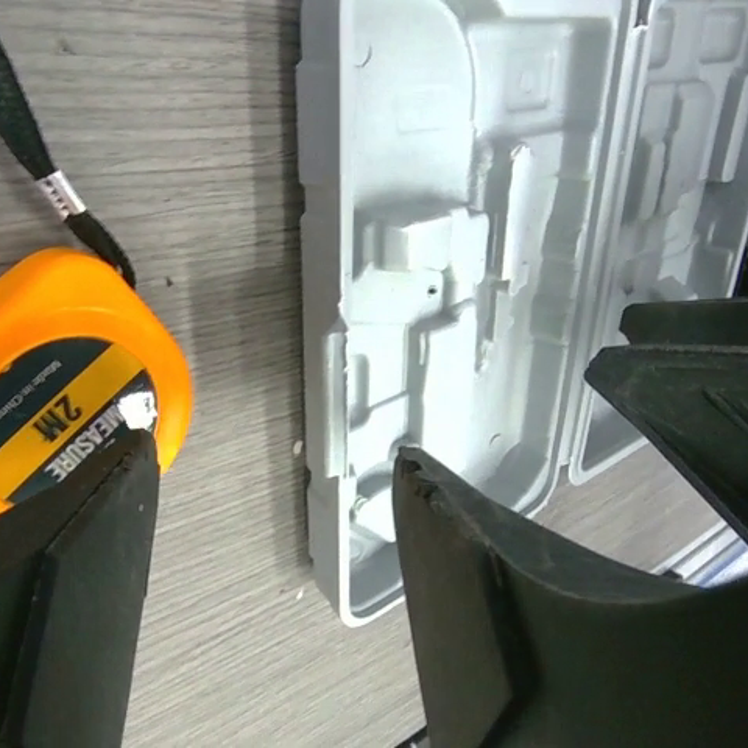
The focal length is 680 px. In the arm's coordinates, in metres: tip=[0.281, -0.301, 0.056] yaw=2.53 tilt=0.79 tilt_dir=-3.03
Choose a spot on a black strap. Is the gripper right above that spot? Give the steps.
Black strap: at (14, 123)
Going straight down, the gripper lands at: (177, 394)
Offset right in the image ≈ -0.037 m
Offset up in the image ≈ 0.070 m
Image right, in the arm's axes = (cos(yaw), sin(yaw)) = (cos(2.53), sin(2.53)) = (-0.819, 0.574)
Image up, in the arm's axes = (-sin(yaw), cos(yaw)) = (-0.574, -0.819)
Move = offset right · image right + offset up · image up = -0.037 · (-0.819, 0.574) + 0.070 · (-0.574, -0.819) = (-0.010, -0.079) m
New position = tip + move = (0.281, -0.301) + (-0.010, -0.079) = (0.271, -0.380) m
Length of the move = √((-0.010)² + (-0.079)²) = 0.080 m
Lined up (within 0.02 m)? 0.080 ≥ 0.02, so no
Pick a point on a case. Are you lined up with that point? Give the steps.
Case: at (538, 136)
Going straight down, the gripper lands at: (177, 394)
Offset right in the image ≈ 0.132 m
Offset up in the image ≈ 0.064 m
Image right, in the arm's axes = (cos(yaw), sin(yaw)) = (cos(2.53), sin(2.53)) = (-0.819, 0.574)
Image up, in the arm's axes = (-sin(yaw), cos(yaw)) = (-0.574, -0.819)
Move = offset right · image right + offset up · image up = 0.132 · (-0.819, 0.574) + 0.064 · (-0.574, -0.819) = (-0.145, 0.023) m
New position = tip + move = (0.281, -0.301) + (-0.145, 0.023) = (0.136, -0.278) m
Length of the move = √((-0.145)² + 0.023²) = 0.147 m
Lined up (within 0.02 m)? 0.147 ≥ 0.02, so no
